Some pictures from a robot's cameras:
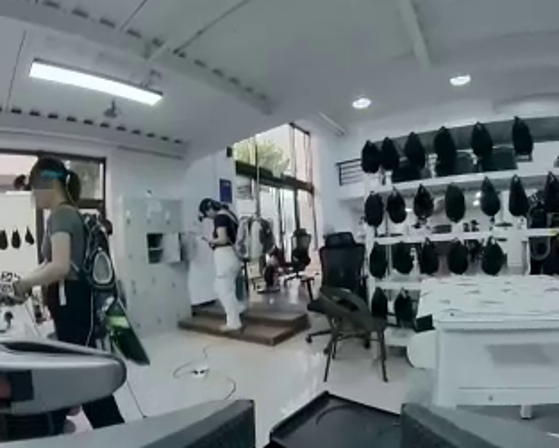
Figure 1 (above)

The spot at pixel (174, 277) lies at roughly 3.98 m from the camera.
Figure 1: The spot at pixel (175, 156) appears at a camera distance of 4.56 m.
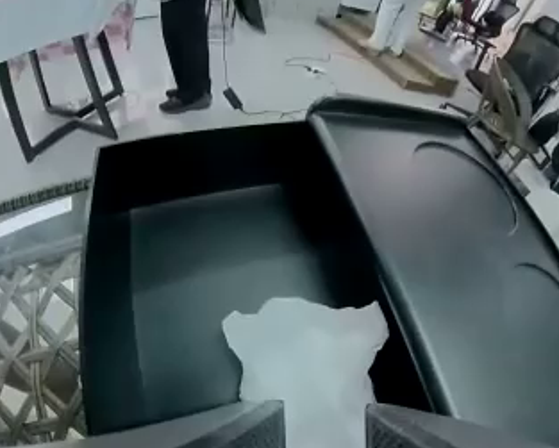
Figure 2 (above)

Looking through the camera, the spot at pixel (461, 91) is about 2.30 m away.
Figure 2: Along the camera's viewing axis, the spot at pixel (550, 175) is 1.34 m out.
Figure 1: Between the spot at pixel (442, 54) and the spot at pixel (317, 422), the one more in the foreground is the spot at pixel (317, 422).
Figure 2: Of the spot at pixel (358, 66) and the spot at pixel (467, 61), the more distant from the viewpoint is the spot at pixel (467, 61).
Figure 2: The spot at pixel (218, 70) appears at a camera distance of 1.94 m.
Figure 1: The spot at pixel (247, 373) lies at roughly 2.04 m from the camera.
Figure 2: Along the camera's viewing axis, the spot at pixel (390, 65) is 2.25 m out.
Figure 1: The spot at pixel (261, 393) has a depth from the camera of 1.69 m.
